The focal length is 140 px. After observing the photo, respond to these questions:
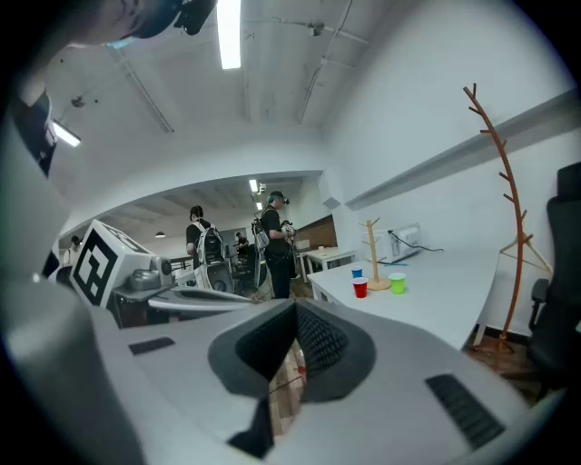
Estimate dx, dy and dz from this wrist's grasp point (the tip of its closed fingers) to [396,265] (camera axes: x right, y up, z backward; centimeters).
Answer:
(70.4, -19.9, -69.8)

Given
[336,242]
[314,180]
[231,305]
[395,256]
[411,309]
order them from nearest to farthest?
[231,305] → [411,309] → [395,256] → [336,242] → [314,180]

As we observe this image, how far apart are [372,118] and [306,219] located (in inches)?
126.28

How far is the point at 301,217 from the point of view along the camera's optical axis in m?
4.531

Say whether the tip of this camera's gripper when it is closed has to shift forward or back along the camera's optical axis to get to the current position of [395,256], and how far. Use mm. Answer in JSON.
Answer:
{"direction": "forward", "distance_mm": 734}

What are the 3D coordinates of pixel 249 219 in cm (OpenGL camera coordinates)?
(-200.4, 43.1, -573.5)

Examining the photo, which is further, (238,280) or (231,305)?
(238,280)

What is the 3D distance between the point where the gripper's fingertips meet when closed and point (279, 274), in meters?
1.737

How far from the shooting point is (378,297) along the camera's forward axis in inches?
19.39

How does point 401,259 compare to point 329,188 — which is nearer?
point 401,259

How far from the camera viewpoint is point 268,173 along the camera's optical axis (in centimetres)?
200.1

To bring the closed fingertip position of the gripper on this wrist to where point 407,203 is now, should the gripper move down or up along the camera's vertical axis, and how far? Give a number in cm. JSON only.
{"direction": "up", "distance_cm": 31.3}

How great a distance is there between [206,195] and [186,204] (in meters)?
0.998

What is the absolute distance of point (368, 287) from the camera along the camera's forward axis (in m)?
0.590

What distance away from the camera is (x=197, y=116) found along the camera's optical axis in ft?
5.772

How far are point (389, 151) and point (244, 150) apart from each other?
2003 mm

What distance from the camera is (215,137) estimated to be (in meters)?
1.839

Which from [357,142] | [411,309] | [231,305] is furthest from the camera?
[357,142]

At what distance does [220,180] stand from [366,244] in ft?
6.901

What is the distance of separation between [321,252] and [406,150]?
170.5 cm

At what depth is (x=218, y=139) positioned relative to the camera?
6.064 ft

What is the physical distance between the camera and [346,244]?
6.981ft

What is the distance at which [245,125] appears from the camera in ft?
6.456

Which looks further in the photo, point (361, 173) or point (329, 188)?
point (329, 188)

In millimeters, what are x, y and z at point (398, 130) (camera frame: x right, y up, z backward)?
(959, 926, -928)

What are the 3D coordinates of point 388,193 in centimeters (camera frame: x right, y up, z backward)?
(108.4, 41.0, -138.0)

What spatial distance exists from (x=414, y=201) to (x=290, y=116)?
2.502 m
